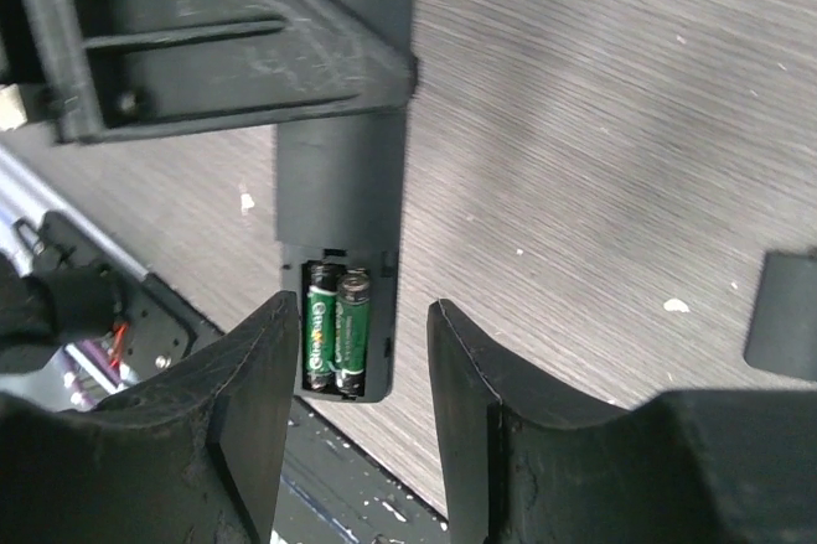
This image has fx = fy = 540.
<question>gripper pushed 110 mm where it points... still short of the black rectangular battery cover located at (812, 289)?</question>
<answer>no</answer>
<question>Tell me how far the end effector's fingertips are from the dark green cylindrical battery located at (352, 290).</question>
<answer>14 mm</answer>
<question>The black rectangular battery cover, left of the hand or right of it?</question>
<answer>right</answer>
